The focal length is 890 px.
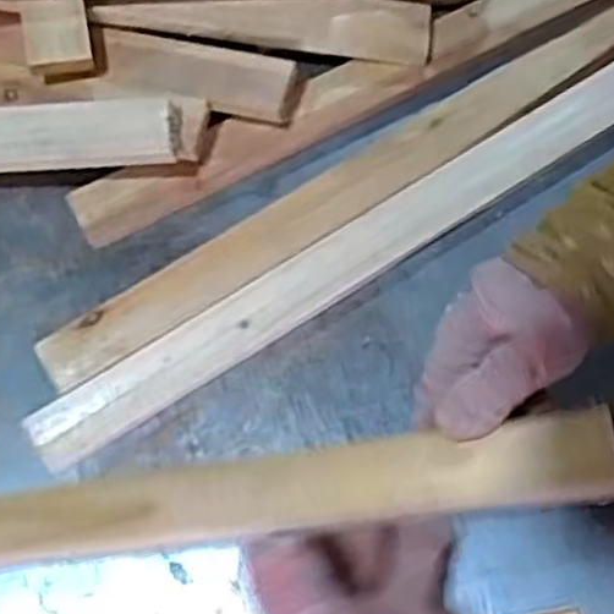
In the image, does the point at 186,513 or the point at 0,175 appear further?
the point at 0,175

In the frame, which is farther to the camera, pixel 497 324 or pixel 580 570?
pixel 580 570

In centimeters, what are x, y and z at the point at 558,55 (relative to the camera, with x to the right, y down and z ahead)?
(17.7, -17.7, 62.5)

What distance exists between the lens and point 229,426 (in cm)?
57.9

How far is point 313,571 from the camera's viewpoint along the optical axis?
1.285 ft

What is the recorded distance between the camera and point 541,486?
414 mm

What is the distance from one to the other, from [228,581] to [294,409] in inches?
4.52

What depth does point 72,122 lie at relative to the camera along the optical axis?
1.929 feet

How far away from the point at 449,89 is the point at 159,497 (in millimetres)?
346

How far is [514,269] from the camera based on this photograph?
432 millimetres

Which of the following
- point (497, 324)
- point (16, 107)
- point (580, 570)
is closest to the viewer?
point (497, 324)

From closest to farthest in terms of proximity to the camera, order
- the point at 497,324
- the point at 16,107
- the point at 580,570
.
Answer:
1. the point at 497,324
2. the point at 580,570
3. the point at 16,107

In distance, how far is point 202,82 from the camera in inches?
23.69

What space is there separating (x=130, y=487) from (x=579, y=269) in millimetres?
259

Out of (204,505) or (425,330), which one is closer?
(204,505)

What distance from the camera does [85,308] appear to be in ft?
2.010

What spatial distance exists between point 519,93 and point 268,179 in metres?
0.185

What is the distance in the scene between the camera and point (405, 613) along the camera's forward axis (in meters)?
0.437

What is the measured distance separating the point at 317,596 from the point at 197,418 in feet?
0.708

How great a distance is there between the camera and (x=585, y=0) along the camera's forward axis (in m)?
0.639

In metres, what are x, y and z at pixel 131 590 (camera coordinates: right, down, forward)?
(-0.108, 0.175, 0.553)

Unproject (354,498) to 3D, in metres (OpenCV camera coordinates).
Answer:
(0.023, 0.095, 0.437)

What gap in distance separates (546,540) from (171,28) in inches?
16.50
